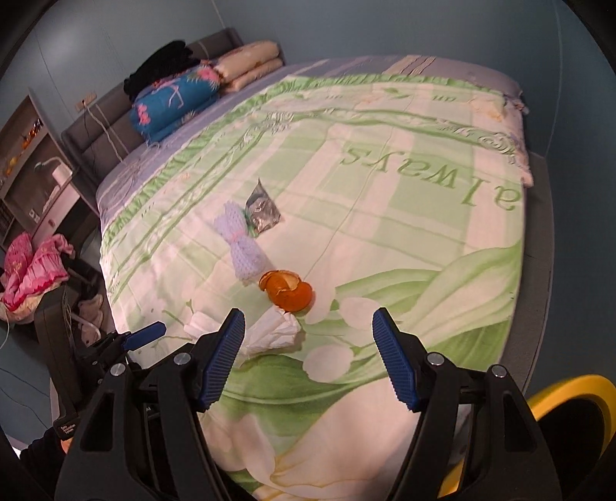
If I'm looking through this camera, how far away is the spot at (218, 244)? 39.5 cm.
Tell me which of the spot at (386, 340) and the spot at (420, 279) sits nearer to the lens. The spot at (386, 340).
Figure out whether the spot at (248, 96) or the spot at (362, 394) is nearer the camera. The spot at (362, 394).
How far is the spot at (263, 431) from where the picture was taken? 19.4 cm.
